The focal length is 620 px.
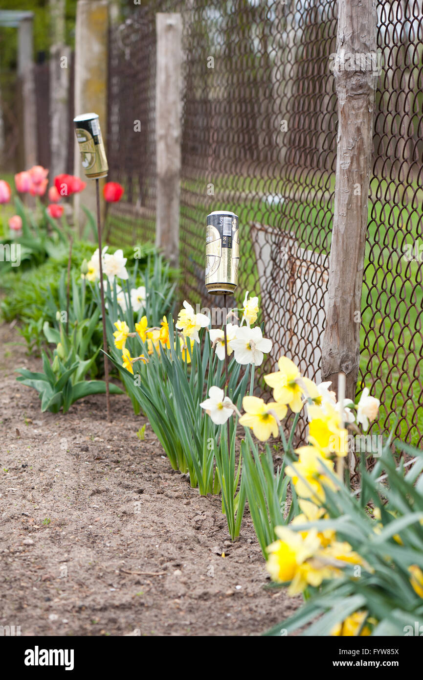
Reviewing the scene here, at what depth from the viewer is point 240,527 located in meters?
2.07

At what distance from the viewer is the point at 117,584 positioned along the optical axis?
1.74 m

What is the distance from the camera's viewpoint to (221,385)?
239cm

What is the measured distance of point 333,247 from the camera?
2.17 metres

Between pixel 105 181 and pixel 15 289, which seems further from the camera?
pixel 105 181

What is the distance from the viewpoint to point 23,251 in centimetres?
532

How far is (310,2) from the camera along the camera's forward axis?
8.66ft

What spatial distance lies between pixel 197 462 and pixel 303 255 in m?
1.09

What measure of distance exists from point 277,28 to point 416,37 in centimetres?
117

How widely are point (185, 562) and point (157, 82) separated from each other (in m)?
3.48

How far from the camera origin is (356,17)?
2.00m

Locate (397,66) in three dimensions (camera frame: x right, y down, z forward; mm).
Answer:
(626, -921, 2072)

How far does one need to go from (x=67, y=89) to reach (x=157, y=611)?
7491mm

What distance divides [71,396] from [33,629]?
1.64 metres

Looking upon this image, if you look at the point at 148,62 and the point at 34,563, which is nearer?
the point at 34,563

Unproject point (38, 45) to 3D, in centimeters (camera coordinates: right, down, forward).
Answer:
(-616, -1046, 2189)

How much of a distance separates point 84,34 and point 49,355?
333 cm

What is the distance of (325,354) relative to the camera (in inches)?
88.2

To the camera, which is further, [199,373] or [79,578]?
[199,373]

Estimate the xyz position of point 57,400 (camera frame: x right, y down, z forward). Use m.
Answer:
(-0.76, 0.30, 3.05)

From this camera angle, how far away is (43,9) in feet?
70.4
